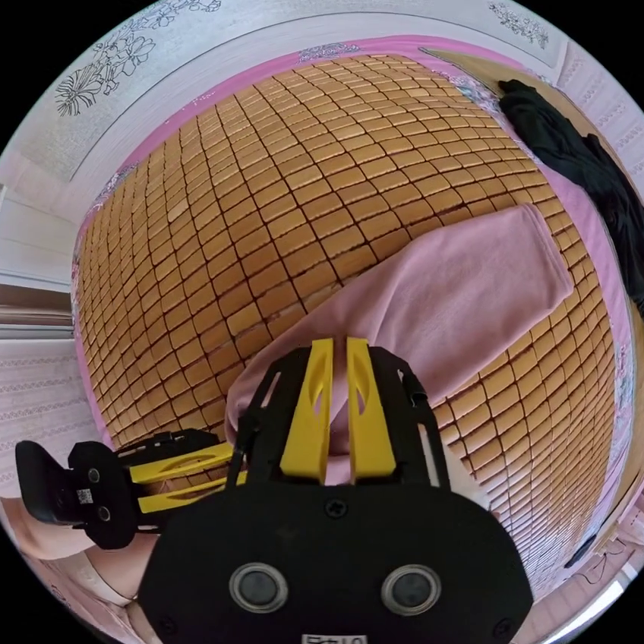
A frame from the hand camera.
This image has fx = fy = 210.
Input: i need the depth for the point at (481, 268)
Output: About 5.7 inches
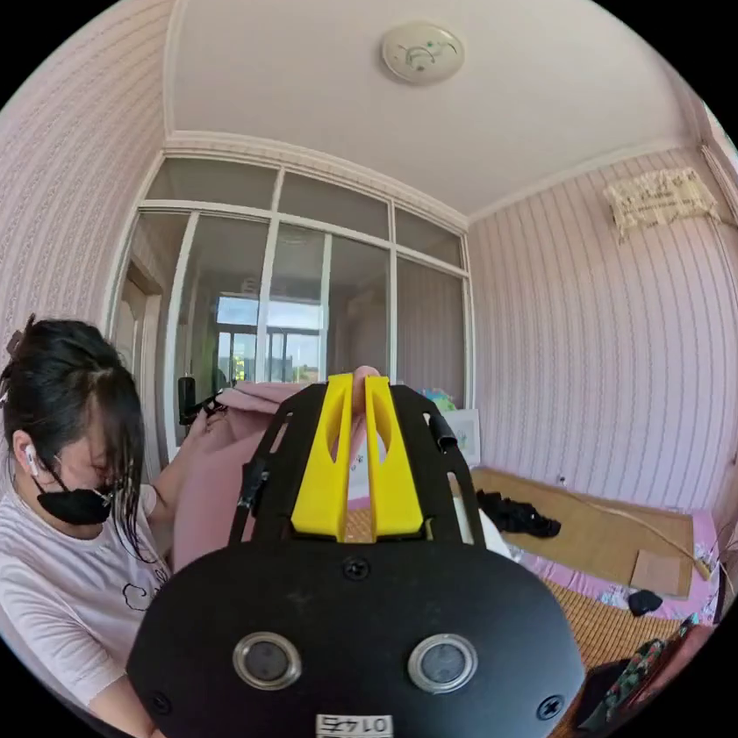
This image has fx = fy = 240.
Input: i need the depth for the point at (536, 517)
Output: About 42.5 inches
